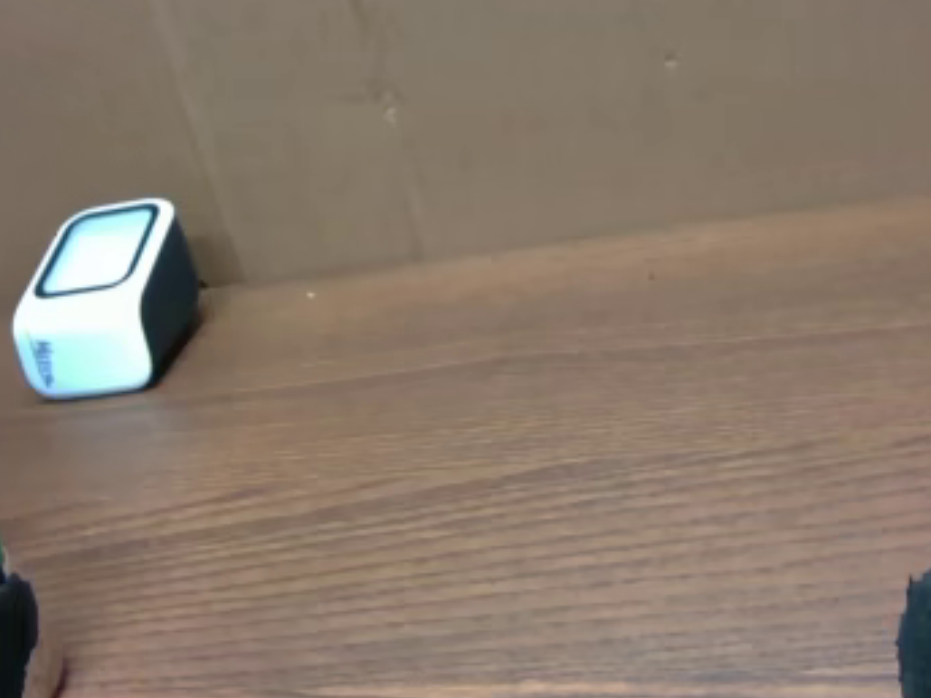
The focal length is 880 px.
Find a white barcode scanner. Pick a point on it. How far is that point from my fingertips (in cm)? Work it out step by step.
Where the fingertips would meet: at (481, 610), depth ≈ 9.5 cm
White barcode scanner: at (107, 316), depth ≈ 54.3 cm
Forward = object depth − fingertip depth = 54.3 − 9.5 = 44.8 cm
Right of the fingertips ≈ -23.2 cm
Down from the fingertips ≈ -1.7 cm
Total distance = √(forward² + right² + down²) = √(44.8² + (-23.2)² + (-1.7)²) = 50.5 cm
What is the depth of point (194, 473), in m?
0.465
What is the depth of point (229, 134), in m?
0.641
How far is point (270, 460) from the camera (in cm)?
46.3
